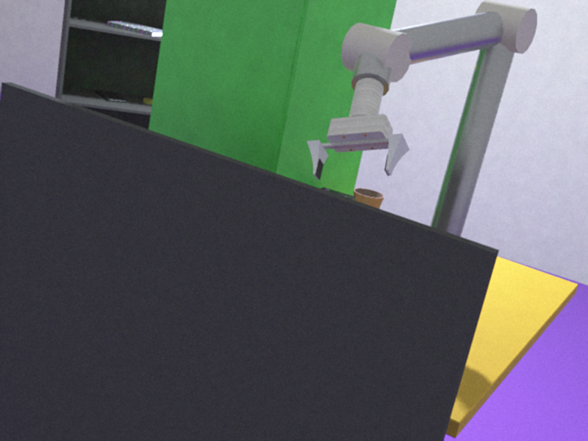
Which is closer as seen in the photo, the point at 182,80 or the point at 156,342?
the point at 156,342

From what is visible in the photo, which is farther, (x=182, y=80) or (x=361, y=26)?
(x=182, y=80)

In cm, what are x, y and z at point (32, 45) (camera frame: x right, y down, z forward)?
(-199.8, -133.5, 595.4)

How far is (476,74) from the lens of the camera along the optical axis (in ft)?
4.490

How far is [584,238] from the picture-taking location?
4.384 meters

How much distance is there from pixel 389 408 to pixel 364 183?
386.1 cm

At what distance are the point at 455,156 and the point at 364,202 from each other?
2.340 ft

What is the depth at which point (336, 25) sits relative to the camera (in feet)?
4.738

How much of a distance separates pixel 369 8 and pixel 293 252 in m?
0.597

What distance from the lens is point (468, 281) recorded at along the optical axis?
102.0 centimetres

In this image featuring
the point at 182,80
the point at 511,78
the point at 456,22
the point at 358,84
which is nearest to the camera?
the point at 358,84

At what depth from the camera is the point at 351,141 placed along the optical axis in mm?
1162

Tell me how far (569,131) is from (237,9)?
329.0 centimetres

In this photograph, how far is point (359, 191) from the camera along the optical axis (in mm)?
2171

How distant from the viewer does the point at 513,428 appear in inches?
106.88

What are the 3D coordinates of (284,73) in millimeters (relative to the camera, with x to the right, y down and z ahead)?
(-17, -267, 1409)

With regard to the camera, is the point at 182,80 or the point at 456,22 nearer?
the point at 456,22

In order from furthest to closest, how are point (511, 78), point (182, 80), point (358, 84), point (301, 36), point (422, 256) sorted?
point (511, 78), point (182, 80), point (301, 36), point (358, 84), point (422, 256)

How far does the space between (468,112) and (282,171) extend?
357mm

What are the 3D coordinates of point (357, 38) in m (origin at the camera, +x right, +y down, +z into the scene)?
(0.100, -0.287, 1.227)

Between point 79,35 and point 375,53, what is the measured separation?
1929mm

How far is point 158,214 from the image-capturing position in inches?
50.17

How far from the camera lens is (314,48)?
4.649ft
